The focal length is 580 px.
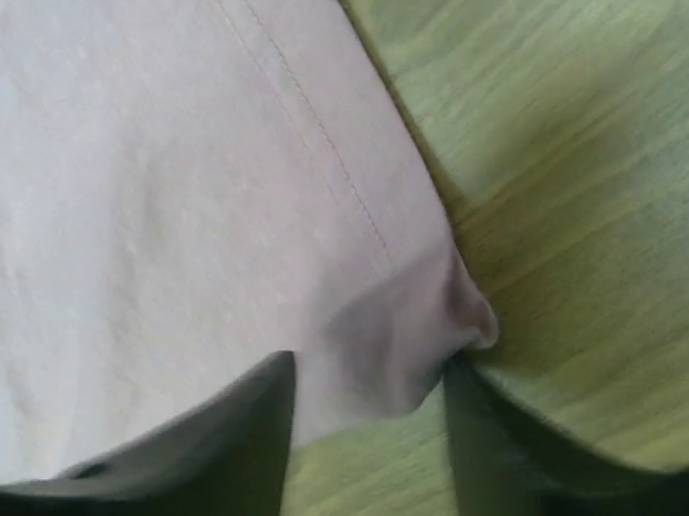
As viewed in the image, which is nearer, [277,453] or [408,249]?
[277,453]

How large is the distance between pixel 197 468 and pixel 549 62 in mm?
104

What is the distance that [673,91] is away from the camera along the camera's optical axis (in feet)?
0.377

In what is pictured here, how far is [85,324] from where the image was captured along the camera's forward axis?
20.2cm

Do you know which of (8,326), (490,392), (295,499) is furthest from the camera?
(8,326)

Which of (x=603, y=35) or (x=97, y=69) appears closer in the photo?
(x=603, y=35)

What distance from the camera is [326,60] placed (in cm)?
14.1

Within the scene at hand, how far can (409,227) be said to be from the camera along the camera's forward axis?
14.6 cm

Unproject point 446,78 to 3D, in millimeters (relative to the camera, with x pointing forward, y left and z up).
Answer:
(131, -23, 40)

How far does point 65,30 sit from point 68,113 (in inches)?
0.89

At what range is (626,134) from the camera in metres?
0.121

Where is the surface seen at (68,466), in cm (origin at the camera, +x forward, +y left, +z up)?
(23.2, 10.9, -8.3)

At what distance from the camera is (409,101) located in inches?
5.37

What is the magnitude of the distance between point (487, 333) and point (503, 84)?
60 millimetres

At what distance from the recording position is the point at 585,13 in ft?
0.383

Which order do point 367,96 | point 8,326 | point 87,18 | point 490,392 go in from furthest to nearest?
point 8,326 > point 87,18 > point 367,96 > point 490,392

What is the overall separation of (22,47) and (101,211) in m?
0.050

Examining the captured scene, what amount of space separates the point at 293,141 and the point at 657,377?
10.8 cm

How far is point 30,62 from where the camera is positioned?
0.571 feet

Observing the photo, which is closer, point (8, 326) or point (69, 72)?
point (69, 72)

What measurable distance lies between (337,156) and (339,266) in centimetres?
2.9

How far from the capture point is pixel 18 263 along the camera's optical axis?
0.204 meters

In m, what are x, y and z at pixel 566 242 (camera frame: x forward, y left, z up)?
(0.133, -0.052, 0.004)
